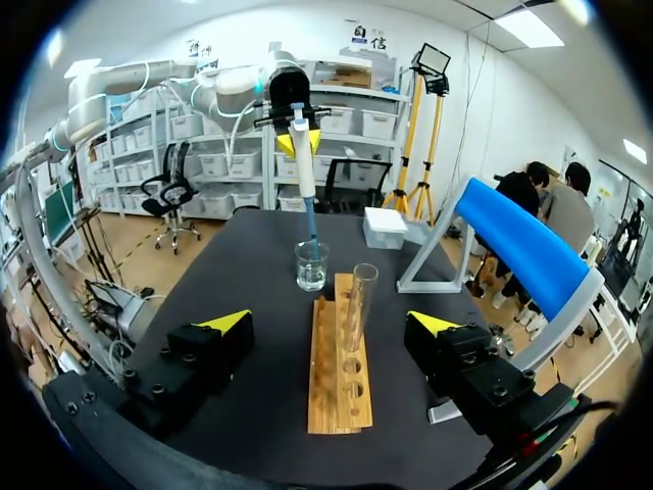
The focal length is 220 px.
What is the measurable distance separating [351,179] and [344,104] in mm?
910

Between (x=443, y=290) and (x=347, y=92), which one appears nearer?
(x=443, y=290)

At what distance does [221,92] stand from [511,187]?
165.3 cm

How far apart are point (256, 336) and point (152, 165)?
2592mm

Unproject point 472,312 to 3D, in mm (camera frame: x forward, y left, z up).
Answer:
(379, -314, -164)

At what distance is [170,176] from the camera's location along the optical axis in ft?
5.35

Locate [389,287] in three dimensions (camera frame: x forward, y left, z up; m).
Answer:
(0.451, -0.128, -0.106)

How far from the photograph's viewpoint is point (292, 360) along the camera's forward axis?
0.29 metres

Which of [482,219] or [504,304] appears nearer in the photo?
[482,219]

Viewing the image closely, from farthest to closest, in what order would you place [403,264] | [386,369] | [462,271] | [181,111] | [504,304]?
[181,111]
[504,304]
[403,264]
[462,271]
[386,369]

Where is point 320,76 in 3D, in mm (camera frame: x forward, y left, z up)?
(1691, 97, 1609)

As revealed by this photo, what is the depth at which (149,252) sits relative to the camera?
5.191 feet

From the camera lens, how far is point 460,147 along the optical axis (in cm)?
199.1

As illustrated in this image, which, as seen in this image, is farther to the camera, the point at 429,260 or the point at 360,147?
the point at 360,147

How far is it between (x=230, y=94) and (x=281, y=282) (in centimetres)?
43.0

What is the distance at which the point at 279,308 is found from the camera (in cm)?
37.8

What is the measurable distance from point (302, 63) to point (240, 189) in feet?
4.55

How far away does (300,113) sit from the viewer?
251 mm

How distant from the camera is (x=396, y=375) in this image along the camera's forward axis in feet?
0.90

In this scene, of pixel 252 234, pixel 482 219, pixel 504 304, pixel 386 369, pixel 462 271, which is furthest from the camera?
pixel 504 304

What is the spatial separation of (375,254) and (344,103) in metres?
1.87

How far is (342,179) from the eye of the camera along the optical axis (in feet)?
4.69

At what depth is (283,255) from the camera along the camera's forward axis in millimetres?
524
